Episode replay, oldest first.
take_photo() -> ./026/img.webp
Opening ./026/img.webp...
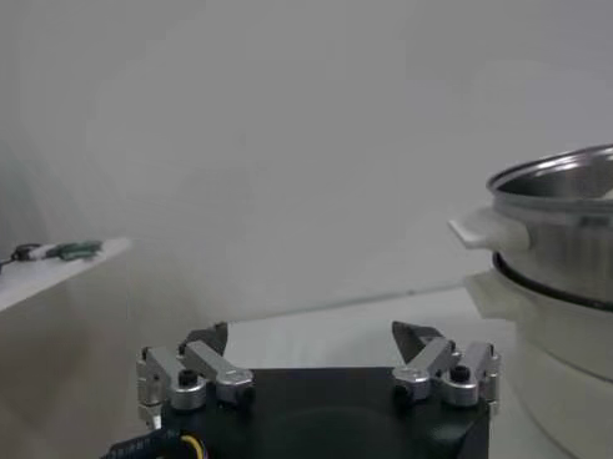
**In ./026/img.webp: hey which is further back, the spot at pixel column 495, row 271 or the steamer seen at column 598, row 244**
The spot at pixel column 495, row 271.

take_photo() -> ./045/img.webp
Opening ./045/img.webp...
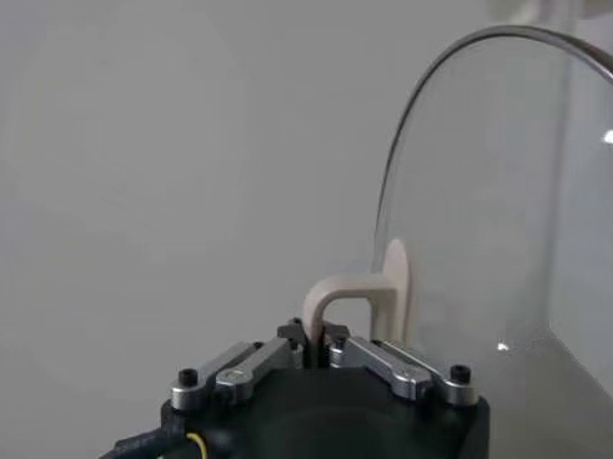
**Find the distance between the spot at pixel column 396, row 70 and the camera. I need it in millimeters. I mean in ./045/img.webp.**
592 millimetres.

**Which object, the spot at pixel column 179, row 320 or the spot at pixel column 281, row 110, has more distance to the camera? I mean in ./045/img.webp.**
The spot at pixel column 179, row 320.

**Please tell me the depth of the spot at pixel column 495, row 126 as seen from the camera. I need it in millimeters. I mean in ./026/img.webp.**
659 millimetres.

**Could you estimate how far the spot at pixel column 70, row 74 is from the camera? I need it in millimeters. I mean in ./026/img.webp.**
706 millimetres.

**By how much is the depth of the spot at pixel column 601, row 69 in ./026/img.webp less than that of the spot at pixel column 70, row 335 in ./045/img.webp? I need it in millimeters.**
111 millimetres.

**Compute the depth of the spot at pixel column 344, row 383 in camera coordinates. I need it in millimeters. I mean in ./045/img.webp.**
166 millimetres.

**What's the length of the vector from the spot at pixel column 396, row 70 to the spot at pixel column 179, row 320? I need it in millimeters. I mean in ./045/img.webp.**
545 millimetres.

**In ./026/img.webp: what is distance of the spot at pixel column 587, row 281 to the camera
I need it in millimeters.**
271 millimetres.

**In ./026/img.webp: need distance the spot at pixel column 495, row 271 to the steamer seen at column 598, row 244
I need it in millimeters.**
116 millimetres.

